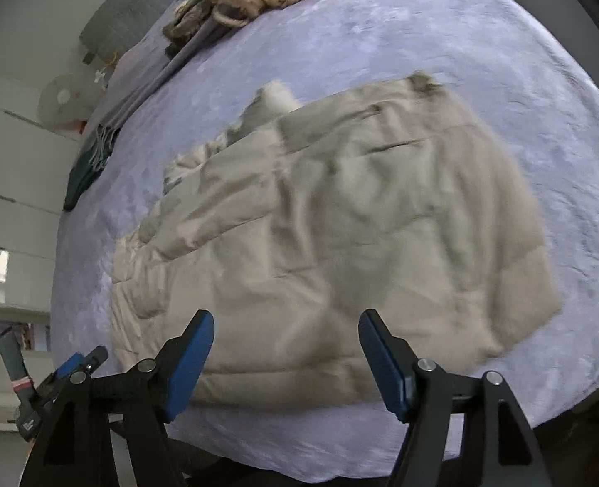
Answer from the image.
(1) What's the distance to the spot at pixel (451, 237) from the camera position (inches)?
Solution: The spot at pixel (451, 237) is at a depth of 5.6 inches.
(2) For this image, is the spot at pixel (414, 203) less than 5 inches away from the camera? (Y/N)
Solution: N
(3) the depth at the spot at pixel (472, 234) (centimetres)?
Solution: The spot at pixel (472, 234) lies at roughly 14.0 centimetres from the camera.
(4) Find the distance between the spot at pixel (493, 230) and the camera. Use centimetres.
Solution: The distance between the lens and the spot at pixel (493, 230) is 13.4 centimetres.
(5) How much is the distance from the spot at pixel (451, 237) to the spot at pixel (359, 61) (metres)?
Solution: The spot at pixel (359, 61) lies at a distance from the spot at pixel (451, 237) of about 0.278 metres.
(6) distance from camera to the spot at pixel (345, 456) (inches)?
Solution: The spot at pixel (345, 456) is at a depth of 6.5 inches.
